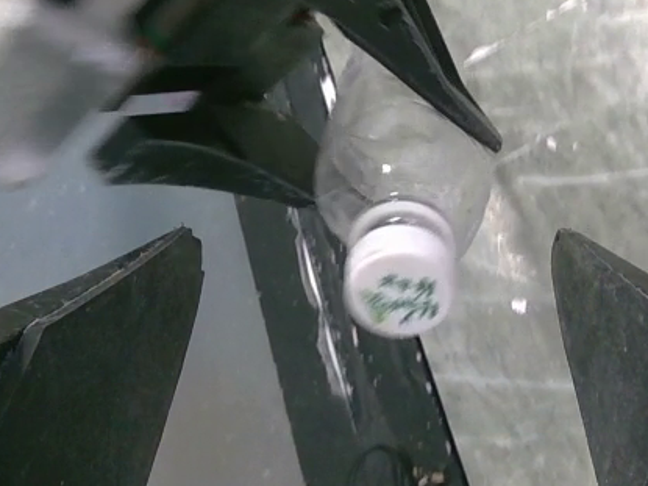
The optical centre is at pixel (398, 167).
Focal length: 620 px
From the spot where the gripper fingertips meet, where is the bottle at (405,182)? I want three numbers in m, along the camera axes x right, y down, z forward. (0.008, -0.014, 0.037)
